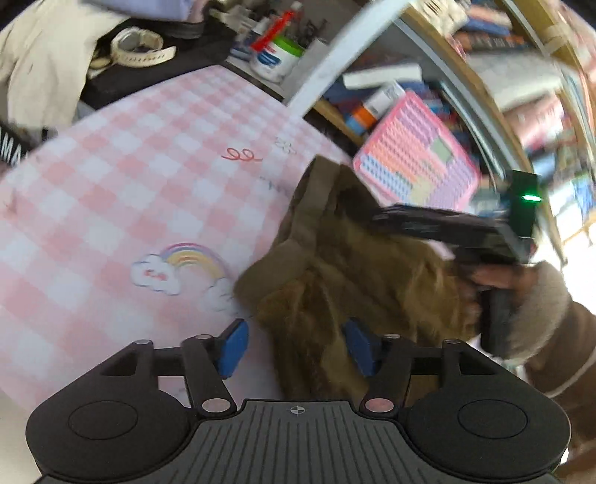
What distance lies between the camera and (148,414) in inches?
2.02

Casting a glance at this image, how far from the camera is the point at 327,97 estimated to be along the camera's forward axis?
55.0 centimetres

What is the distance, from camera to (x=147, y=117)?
0.26 metres

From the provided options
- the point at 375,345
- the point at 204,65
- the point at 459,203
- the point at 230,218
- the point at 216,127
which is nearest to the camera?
the point at 375,345

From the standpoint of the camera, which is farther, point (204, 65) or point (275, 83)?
point (275, 83)

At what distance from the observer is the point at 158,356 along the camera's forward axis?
0.275 feet

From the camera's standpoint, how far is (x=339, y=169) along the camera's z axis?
260 millimetres

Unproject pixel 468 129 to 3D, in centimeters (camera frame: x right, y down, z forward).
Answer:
(38.9, -29.2, 50.2)

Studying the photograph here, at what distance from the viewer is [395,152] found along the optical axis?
520mm

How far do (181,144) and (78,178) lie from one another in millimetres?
126

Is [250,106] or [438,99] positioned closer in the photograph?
[250,106]

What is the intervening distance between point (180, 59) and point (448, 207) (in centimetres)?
63.8

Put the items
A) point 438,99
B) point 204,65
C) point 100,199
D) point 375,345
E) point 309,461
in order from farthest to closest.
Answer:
point 438,99 > point 204,65 > point 100,199 > point 375,345 > point 309,461

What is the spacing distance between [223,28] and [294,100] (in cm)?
22.1

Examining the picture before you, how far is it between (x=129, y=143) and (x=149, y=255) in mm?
131

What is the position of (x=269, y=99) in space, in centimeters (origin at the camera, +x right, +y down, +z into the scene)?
(-5.6, -30.2, 47.5)

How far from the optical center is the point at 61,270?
141 millimetres

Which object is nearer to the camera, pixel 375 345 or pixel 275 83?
pixel 375 345

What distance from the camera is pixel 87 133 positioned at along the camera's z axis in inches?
7.79

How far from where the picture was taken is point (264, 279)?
18.4 centimetres

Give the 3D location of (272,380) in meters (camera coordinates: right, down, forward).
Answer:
(-0.020, 0.097, 0.203)

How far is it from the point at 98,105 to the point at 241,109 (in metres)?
0.22

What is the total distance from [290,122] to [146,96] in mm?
269
